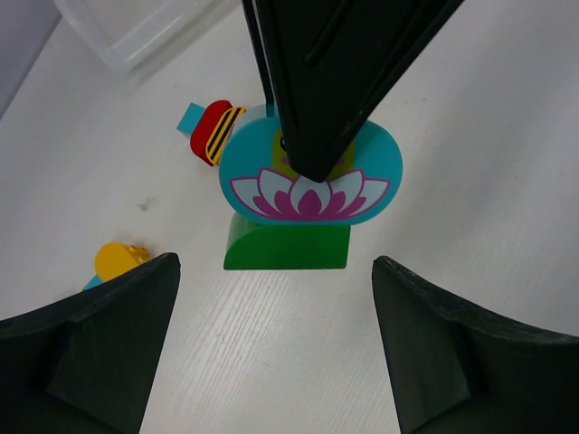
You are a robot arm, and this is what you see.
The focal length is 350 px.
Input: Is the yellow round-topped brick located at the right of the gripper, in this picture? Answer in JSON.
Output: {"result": false}
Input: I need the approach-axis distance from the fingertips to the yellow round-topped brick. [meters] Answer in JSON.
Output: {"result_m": 0.107}
